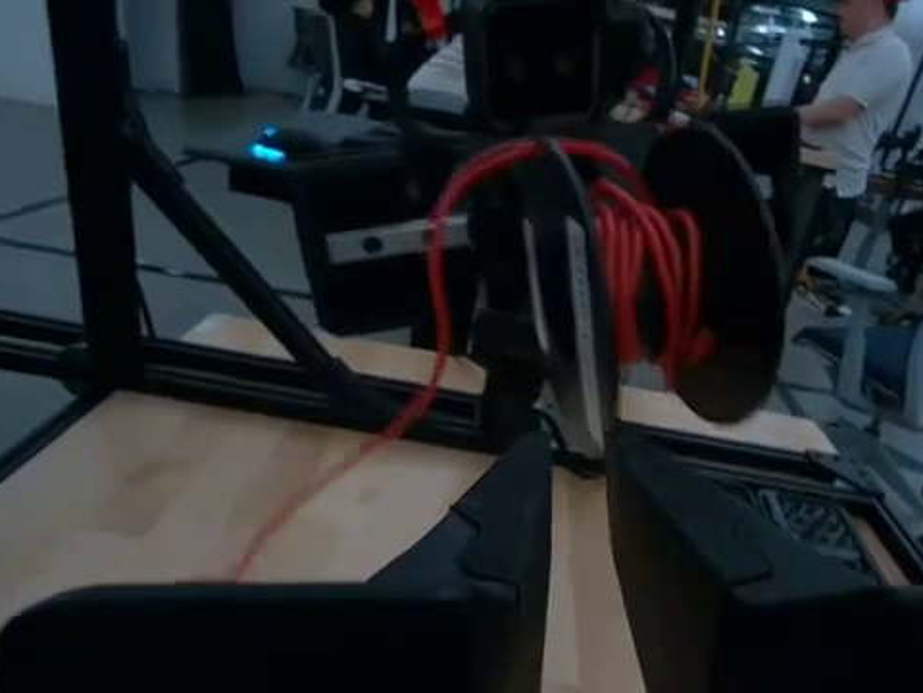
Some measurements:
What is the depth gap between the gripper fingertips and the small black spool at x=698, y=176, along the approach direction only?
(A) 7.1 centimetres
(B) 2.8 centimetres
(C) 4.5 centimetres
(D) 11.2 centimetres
C
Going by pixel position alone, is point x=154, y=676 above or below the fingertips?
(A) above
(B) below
B
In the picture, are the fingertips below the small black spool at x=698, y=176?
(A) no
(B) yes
B
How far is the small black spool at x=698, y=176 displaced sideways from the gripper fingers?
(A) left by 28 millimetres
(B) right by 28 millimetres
B
